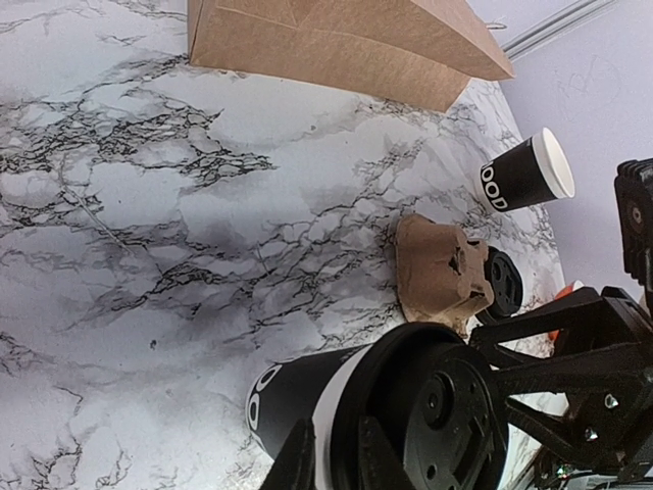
[request] Depth reading at the point at <528, 329>? (in centimeters) Tell me briefly.
[reply] Roughly 16 cm from the viewpoint.
[request] What's farther from the viewpoint: the point at <96, 225> or the point at <285, 246>? Answer in a sentence.
[reply] My answer is the point at <285, 246>.
[request] Checking: how far is the point at <54, 408> from my camera right now? (in centimeters) Tell me briefly.
[reply] 12 cm from the camera.
[request] quick q: the point at <196, 132> under 9 cm from the cam?
[reply] No.
[request] What's the camera depth reading for the point at <389, 225>? (in centimeters) Tell me briefly.
[reply] 29 cm or so.
[request] What's the depth to the point at <66, 308>? (in centimeters) Tell me briefly.
[reply] Looks like 14 cm.
